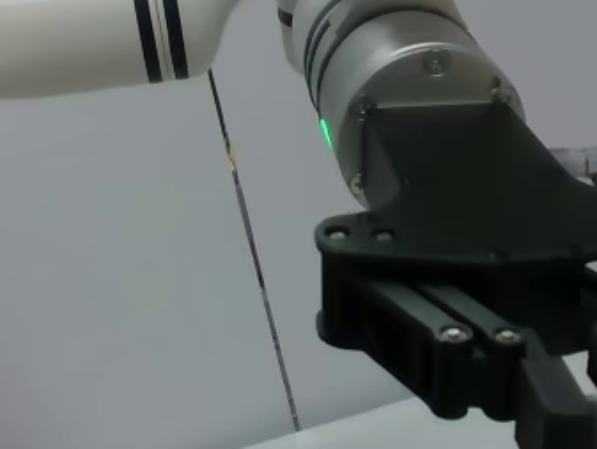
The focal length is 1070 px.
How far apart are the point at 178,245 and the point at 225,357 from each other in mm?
104

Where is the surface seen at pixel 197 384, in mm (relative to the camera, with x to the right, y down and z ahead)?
(-85, 135, 907)

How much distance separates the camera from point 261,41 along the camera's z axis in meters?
0.889

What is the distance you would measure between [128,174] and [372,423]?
0.944 feet

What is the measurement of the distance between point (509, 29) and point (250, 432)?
0.406m

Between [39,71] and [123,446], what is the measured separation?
48.9cm

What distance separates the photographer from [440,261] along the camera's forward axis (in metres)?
0.253

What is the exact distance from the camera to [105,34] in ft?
1.560

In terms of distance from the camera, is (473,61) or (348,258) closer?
(348,258)

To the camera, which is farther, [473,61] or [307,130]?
[307,130]

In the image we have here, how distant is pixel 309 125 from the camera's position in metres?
0.903

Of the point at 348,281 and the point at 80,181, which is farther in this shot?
the point at 80,181

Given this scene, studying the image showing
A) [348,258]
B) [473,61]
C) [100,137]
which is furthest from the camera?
[100,137]

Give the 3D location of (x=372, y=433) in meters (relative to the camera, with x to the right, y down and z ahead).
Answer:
(0.060, 0.169, 0.863)

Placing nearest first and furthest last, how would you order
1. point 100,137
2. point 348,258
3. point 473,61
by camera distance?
point 348,258 → point 473,61 → point 100,137

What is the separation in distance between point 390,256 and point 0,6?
27.8cm

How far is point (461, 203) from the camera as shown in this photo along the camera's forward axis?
28.0 cm

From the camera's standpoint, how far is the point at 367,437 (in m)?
0.856

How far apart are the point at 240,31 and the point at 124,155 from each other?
0.139 m

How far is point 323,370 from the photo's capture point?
92.8 cm

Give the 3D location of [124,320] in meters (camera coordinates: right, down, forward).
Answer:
(-0.143, 0.079, 0.891)

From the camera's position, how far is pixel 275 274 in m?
0.913

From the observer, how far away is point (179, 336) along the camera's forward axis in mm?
901
